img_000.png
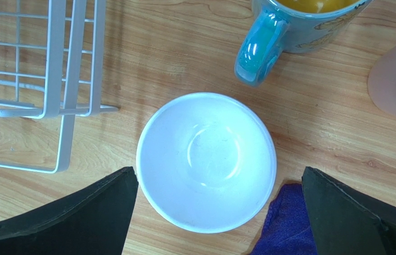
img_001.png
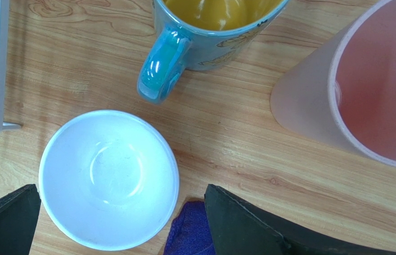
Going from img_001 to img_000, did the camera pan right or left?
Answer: left
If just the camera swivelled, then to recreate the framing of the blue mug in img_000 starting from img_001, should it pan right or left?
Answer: left
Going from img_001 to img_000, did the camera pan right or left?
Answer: left
